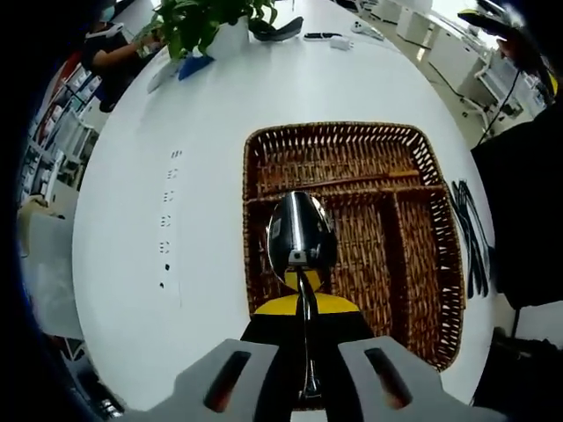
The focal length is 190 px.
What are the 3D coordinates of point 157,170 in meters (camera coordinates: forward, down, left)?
(0.269, -0.088, 0.271)

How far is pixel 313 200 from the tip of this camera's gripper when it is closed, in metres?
0.06

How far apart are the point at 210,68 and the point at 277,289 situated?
572mm

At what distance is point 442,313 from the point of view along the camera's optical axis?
0.18 meters

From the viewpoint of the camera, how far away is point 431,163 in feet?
0.67

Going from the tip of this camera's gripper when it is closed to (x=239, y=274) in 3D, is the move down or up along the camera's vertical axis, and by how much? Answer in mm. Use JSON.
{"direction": "down", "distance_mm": 24}

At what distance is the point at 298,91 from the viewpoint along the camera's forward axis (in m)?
0.30

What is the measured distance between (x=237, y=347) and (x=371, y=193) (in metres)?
0.19

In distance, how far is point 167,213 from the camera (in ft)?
0.80

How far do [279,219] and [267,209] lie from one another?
3.06 inches

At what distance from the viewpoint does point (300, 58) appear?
1.097 ft

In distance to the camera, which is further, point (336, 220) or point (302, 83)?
point (302, 83)

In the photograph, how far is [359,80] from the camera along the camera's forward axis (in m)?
0.30

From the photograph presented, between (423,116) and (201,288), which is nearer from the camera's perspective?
(201,288)

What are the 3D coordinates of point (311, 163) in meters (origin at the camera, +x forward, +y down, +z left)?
(0.248, -0.073, -0.018)

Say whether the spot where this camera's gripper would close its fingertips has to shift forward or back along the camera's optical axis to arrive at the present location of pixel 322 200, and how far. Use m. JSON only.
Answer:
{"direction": "forward", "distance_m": 0.070}

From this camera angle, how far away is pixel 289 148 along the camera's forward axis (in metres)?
0.25

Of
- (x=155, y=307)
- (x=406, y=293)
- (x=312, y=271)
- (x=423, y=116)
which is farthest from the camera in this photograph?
(x=423, y=116)

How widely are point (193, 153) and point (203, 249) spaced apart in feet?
0.55

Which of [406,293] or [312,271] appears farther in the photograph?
[406,293]

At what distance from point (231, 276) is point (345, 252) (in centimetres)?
14.5

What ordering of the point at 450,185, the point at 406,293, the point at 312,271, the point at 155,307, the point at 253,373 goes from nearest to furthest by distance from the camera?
the point at 253,373 < the point at 312,271 < the point at 406,293 < the point at 155,307 < the point at 450,185

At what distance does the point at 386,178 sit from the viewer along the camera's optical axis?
0.24 metres

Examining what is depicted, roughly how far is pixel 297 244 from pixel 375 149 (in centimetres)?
21.4

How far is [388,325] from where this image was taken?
189mm

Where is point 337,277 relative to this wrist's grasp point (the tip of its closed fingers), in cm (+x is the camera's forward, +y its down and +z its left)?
(8.4, 2.2, -4.8)

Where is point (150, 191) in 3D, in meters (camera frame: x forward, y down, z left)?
(0.258, -0.046, 0.272)
